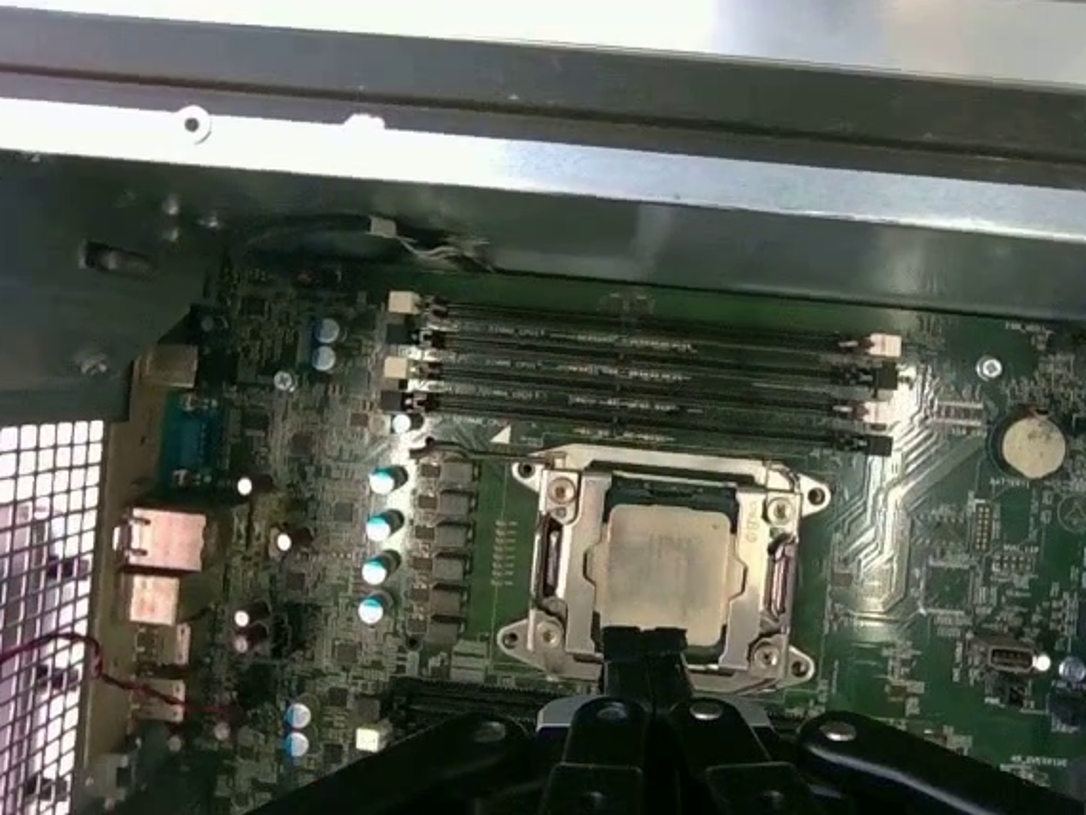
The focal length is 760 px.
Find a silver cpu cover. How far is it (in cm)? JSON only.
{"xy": [654, 539], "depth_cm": 23.7}
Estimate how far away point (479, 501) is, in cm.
24.6
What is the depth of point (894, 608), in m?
0.243
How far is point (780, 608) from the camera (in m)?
0.237
